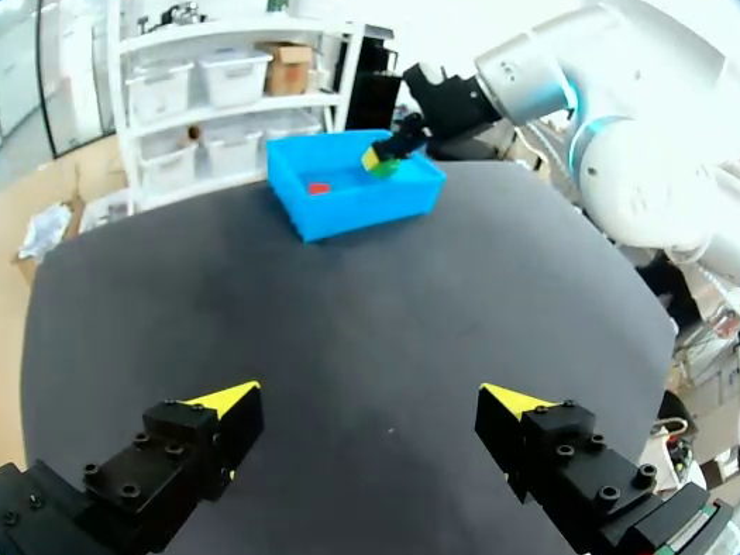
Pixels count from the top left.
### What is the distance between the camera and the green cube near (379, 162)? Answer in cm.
~34.9cm

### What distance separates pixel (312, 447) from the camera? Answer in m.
~0.217m

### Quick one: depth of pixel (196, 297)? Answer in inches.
~11.1in

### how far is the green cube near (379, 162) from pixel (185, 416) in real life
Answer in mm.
~342mm

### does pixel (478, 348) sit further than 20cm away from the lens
yes

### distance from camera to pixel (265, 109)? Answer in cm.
~118.7cm

